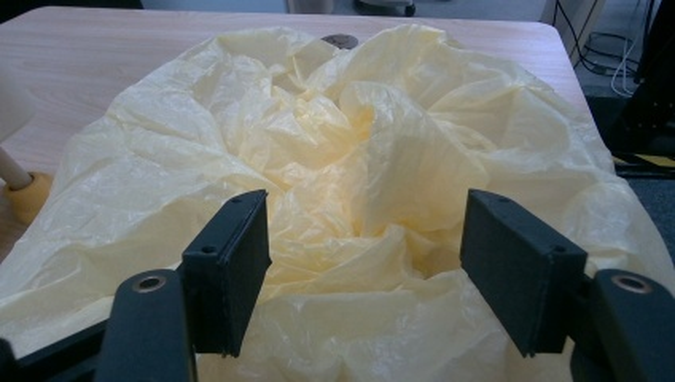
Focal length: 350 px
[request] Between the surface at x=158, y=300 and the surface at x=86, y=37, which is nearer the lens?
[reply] The surface at x=158, y=300
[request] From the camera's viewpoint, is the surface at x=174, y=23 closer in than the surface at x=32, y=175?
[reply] No
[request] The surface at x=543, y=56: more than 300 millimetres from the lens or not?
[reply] Yes
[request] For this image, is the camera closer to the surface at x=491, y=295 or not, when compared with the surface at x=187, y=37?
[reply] Yes
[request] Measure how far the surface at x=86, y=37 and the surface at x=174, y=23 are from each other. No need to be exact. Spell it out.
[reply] One hundred nineteen millimetres
